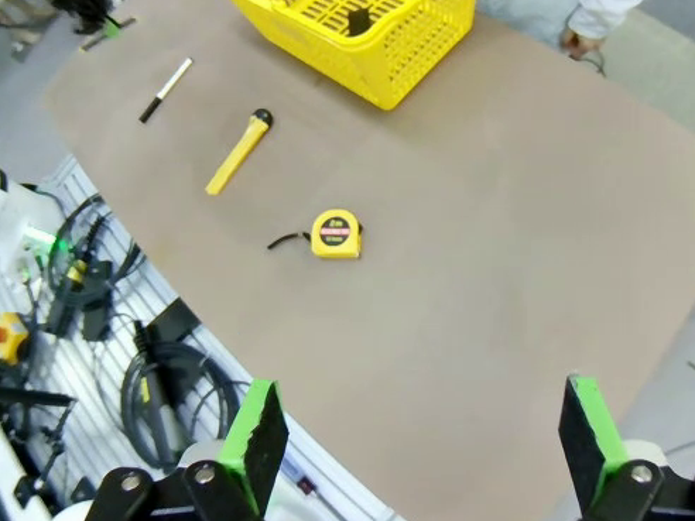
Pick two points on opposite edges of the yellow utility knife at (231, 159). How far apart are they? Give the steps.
Physical span ~ 14.3 cm
Edge pixels: (207, 192), (268, 112)
Span in the image = sqrt((268 - 207)**2 + (192 - 112)**2) = 101 px
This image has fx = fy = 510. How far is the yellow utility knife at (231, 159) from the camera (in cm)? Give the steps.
Depth = focal length * physical span / span in the image = 510 * 14.3 / 101 = 72.2 cm
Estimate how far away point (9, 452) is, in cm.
68.3
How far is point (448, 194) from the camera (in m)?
0.630
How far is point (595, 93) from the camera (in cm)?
64.9
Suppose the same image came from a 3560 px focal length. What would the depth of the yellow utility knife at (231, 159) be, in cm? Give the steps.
Depth = focal length * physical span / span in the image = 3560 * 14.3 / 101 = 504.0 cm
